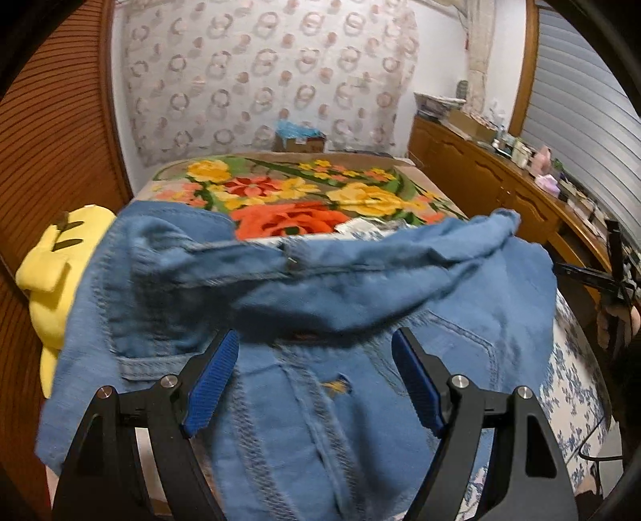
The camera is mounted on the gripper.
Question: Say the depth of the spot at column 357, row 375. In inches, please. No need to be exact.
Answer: 6 in

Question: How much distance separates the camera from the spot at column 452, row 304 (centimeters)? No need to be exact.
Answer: 20 cm

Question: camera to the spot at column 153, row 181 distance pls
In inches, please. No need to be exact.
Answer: 34 in

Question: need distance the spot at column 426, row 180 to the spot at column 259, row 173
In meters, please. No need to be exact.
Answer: 0.86 m

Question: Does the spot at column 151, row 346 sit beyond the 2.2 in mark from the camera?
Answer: Yes

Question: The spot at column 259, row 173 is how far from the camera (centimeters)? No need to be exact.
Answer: 99 cm

